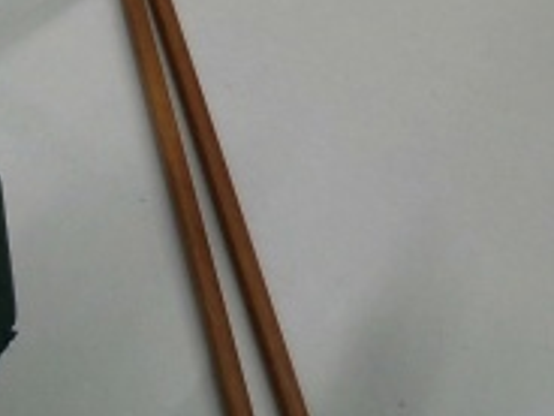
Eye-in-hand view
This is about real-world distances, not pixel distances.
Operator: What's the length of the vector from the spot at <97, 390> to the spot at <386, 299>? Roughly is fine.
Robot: approx. 3 inches
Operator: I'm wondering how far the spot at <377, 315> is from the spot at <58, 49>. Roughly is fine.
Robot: approx. 5 inches
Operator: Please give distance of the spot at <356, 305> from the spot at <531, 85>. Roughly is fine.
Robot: approx. 5 inches
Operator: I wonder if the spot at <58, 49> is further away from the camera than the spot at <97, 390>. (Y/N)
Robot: Y
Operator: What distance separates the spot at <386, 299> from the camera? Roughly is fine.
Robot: approx. 7 inches
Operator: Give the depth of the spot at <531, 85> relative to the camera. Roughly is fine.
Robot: approx. 9 inches
